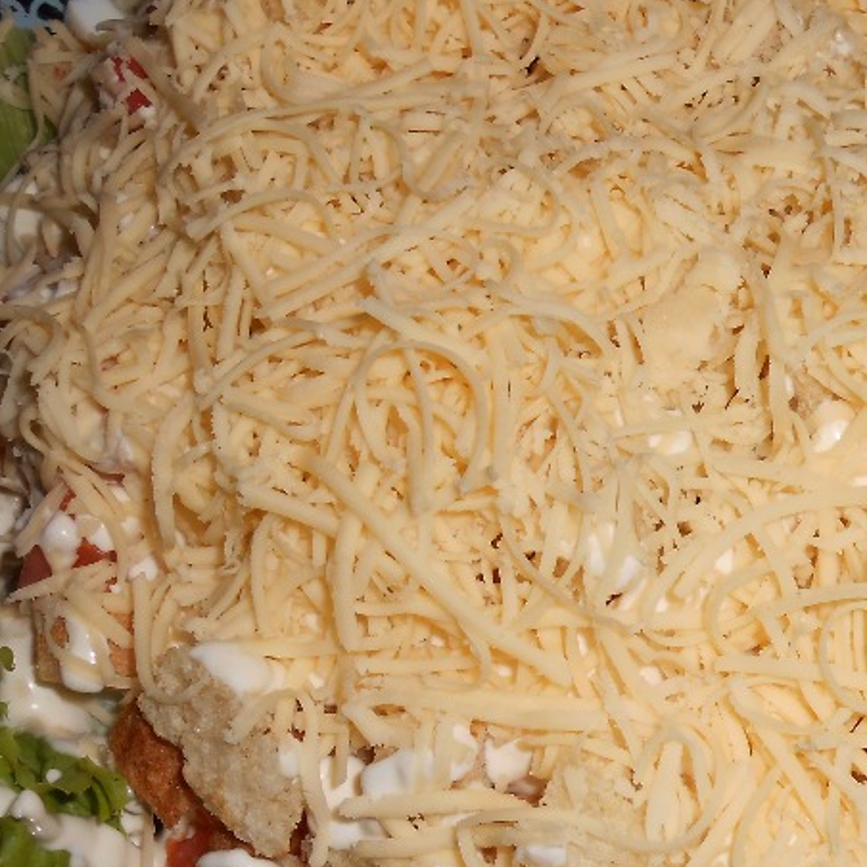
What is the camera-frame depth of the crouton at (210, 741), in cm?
21.2
